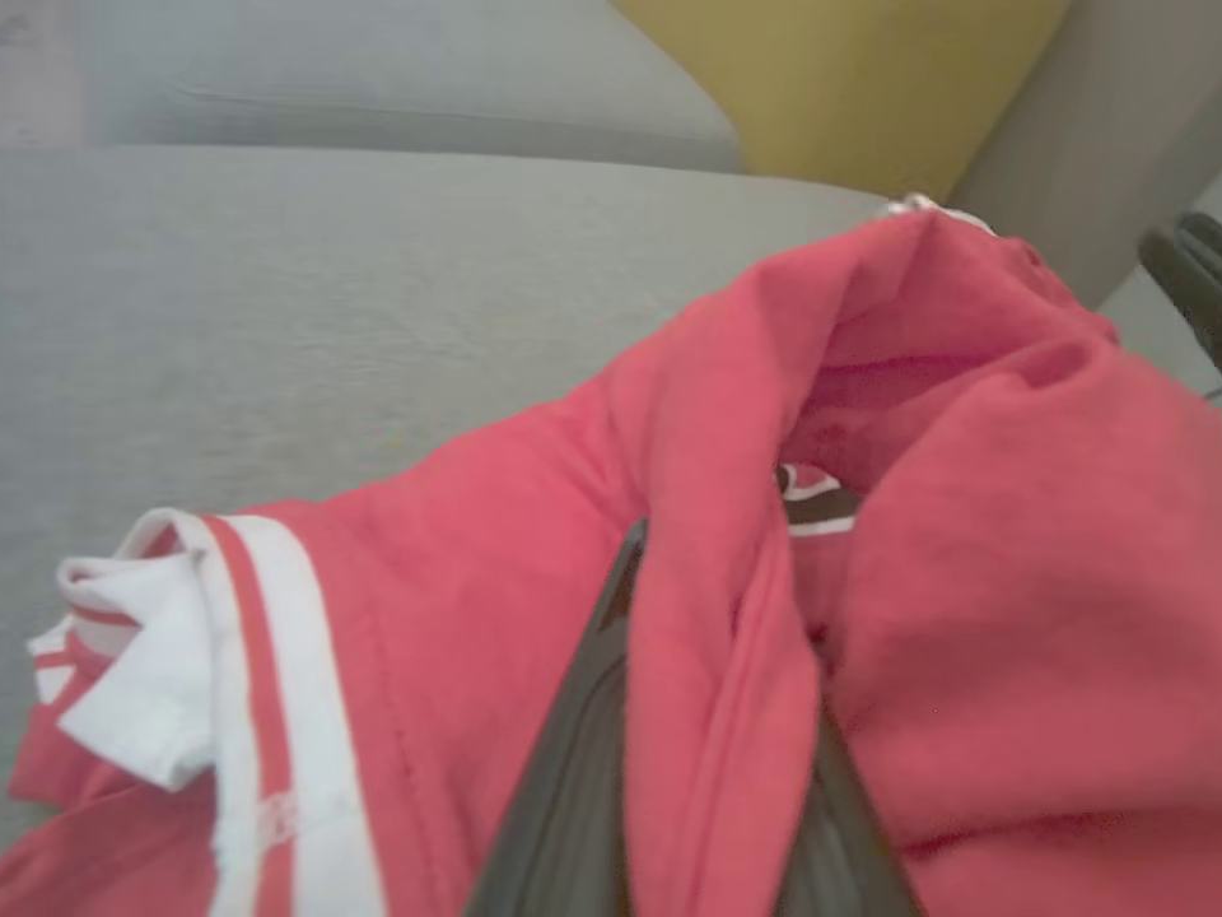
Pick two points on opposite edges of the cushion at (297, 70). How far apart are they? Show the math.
True size ≈ 56.0 cm
Opposite edges: (82, 61), (698, 87)
Size in the image = √((698 - 82)² + (87 - 61)²) = 617 px
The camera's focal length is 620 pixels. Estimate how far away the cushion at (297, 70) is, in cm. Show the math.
Distance from the camera = focal length × true size / size in the image = 620 × 56.0 / 617 = 56.3 cm
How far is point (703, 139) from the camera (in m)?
0.666
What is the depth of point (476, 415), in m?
0.228
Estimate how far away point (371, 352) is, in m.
0.233
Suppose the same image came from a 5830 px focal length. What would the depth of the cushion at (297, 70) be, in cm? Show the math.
Distance from the camera = focal length × true size / size in the image = 5830 × 56.0 / 617 = 529.1 cm
